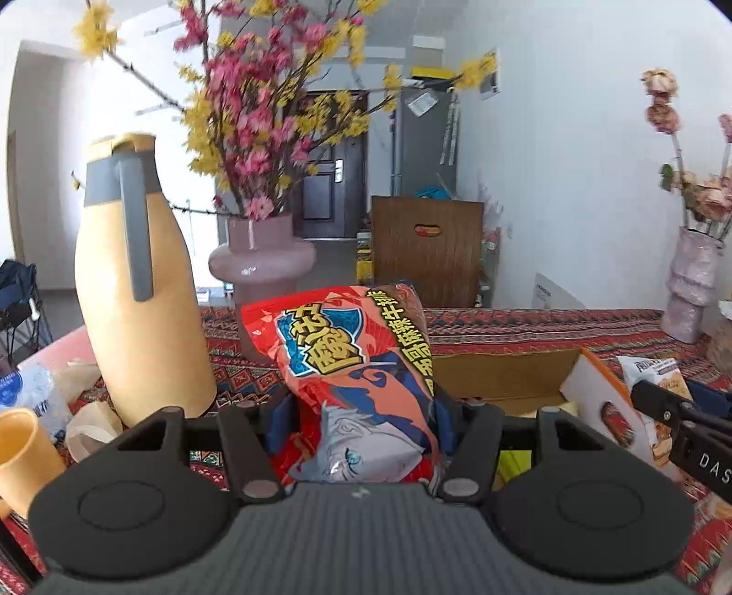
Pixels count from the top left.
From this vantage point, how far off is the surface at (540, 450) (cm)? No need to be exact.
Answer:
Around 7 cm
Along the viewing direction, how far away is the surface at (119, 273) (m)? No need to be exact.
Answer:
Around 0.25 m
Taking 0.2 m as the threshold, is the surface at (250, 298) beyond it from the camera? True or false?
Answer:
True
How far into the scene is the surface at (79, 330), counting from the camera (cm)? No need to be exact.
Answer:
Around 49 cm
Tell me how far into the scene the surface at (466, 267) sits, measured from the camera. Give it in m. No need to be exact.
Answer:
Around 1.15 m
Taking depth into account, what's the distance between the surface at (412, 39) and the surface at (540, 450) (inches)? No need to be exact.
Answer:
Around 162 in
